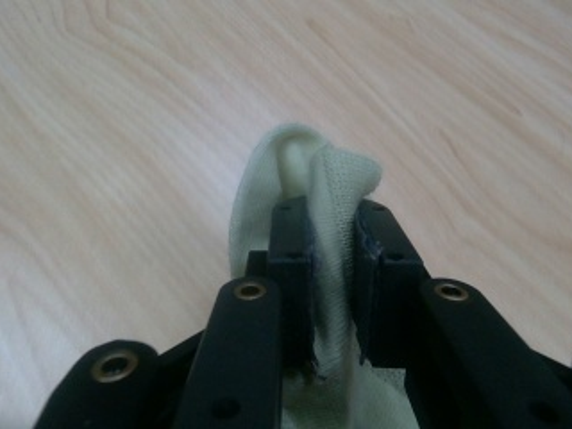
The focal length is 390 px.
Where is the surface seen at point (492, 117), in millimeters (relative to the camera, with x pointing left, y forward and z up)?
(-132, 246, 62)

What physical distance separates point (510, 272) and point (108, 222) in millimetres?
202

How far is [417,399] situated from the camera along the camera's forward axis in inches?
2.87

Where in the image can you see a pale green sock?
(302, 159)

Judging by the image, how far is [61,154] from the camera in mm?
195

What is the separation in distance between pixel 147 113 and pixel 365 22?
0.164 m

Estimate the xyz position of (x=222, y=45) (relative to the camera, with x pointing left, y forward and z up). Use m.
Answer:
(0.040, 0.243, 0.106)

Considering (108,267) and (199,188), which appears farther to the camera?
(199,188)

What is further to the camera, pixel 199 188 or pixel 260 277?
pixel 199 188

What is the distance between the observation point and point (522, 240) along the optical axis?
208 mm

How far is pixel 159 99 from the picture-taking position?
21.8cm

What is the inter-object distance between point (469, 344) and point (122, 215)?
16.7cm

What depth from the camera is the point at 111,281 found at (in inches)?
6.75

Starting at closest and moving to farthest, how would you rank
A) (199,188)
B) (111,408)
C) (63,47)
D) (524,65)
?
(111,408)
(199,188)
(63,47)
(524,65)

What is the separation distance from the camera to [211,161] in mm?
205

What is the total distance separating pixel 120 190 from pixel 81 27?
0.119 m

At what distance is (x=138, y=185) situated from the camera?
19.4cm

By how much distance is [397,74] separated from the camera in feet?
0.827
